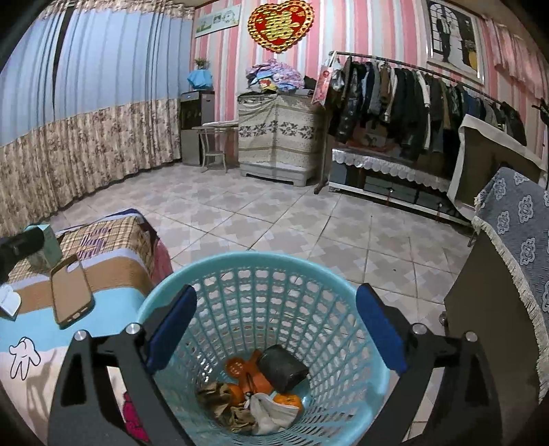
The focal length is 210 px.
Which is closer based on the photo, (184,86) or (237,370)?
(237,370)

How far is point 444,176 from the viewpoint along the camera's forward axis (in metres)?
1.433

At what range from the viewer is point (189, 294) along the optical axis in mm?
102

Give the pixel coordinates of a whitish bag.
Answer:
(271, 410)

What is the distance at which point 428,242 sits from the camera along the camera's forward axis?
123.9 centimetres

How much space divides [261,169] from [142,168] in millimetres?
1660

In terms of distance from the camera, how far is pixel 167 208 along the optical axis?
59.05 inches

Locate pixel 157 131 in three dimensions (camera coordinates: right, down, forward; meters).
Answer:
(-1.567, -1.251, 2.303)

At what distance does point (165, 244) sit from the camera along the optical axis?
43.49 inches

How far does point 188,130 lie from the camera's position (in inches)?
96.64

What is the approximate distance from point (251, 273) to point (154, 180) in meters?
2.355

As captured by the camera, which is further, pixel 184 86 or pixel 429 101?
pixel 184 86

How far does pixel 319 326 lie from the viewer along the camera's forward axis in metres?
0.270

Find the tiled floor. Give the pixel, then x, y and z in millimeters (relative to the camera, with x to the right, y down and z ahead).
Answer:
[309, 233], at (207, 51, 1283)

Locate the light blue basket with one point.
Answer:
(261, 309)

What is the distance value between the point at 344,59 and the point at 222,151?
1.765 meters

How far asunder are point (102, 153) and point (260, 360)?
2.656 metres

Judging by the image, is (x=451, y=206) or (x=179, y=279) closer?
(x=179, y=279)

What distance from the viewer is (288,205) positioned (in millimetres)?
1614

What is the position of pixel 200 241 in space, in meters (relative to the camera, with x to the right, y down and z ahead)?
(-0.429, 0.091, 1.156)
